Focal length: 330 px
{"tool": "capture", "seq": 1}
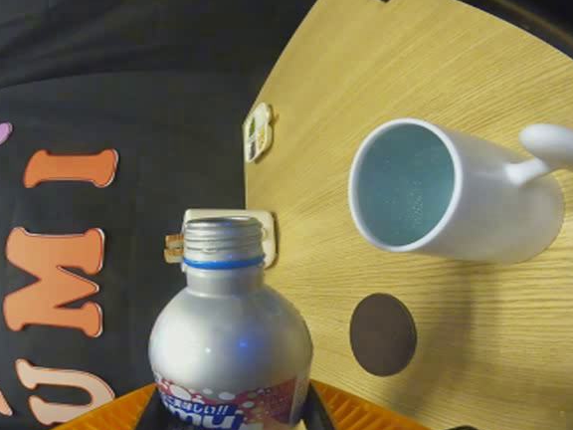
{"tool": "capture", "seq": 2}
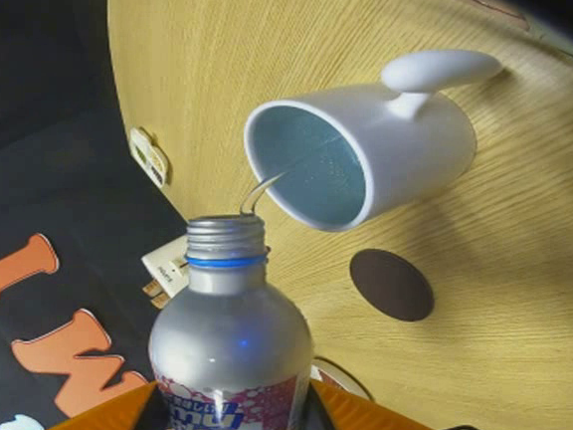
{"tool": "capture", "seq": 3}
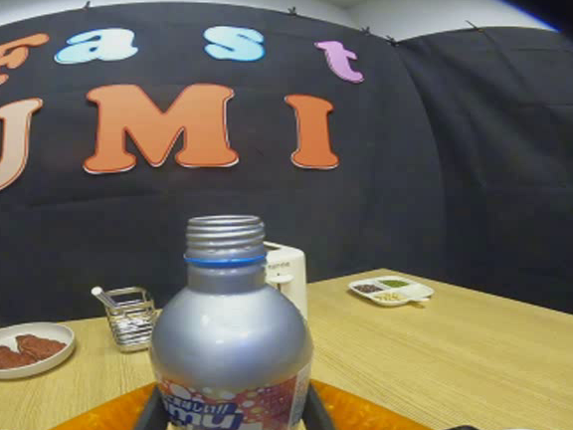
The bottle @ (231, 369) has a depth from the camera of 88 millimeters.
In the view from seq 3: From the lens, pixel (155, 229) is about 592 millimeters away.
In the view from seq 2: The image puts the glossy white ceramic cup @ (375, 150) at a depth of 96 millimeters.
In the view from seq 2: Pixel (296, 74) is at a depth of 203 millimeters.
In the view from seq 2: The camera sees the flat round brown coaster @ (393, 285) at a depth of 235 millimeters.
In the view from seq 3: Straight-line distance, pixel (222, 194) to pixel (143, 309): 310 millimeters.
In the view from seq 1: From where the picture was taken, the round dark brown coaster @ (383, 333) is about 206 millimeters away.
